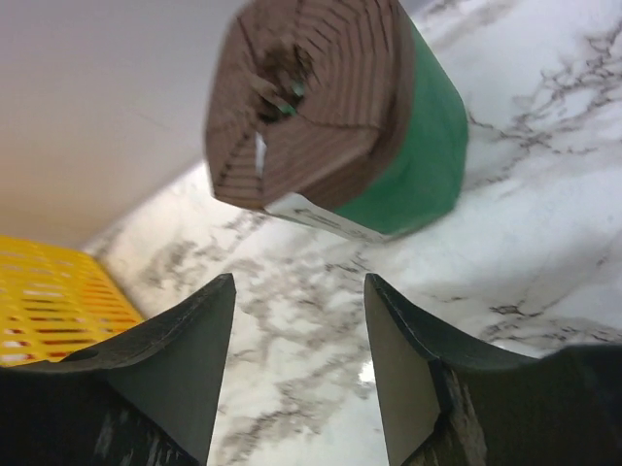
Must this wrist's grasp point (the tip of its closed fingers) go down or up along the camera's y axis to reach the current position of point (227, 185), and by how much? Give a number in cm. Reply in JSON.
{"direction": "up", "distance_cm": 4.3}

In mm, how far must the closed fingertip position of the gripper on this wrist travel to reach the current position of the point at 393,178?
59

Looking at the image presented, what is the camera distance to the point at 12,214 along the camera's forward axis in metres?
0.40

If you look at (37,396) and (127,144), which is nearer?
(37,396)

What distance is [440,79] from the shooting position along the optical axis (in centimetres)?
17.8

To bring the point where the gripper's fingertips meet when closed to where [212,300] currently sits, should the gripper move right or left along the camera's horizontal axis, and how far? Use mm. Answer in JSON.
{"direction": "left", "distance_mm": 25}

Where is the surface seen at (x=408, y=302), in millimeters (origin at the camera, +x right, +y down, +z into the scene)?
(28, 20, 113)

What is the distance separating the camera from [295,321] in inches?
11.06

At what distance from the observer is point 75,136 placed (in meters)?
0.32

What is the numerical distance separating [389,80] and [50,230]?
1.508 feet

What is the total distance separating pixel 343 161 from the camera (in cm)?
14.4

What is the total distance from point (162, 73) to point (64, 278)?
23.0 cm

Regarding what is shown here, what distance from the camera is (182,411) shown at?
9.2 centimetres

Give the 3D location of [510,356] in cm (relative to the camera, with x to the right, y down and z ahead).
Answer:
(3.9, 2.4, 7.6)

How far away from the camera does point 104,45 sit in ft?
0.80

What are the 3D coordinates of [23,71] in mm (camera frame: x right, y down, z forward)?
(-192, -109, 250)

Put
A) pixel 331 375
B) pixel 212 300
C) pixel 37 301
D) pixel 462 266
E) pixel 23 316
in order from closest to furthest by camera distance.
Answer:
pixel 212 300 < pixel 462 266 < pixel 331 375 < pixel 23 316 < pixel 37 301

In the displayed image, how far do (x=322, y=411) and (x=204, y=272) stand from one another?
16.3cm

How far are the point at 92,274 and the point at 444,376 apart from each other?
0.44 m

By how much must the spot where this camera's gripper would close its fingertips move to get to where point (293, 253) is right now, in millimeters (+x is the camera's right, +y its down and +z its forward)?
(-10, -5, 142)

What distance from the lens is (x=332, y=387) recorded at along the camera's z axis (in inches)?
10.07

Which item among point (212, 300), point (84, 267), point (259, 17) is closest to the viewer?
point (212, 300)

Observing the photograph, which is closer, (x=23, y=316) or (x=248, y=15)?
(x=248, y=15)

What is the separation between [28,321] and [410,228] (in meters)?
0.29

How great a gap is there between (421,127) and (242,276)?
0.21 metres

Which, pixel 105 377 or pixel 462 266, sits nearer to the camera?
pixel 105 377

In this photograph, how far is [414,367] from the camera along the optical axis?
78 millimetres
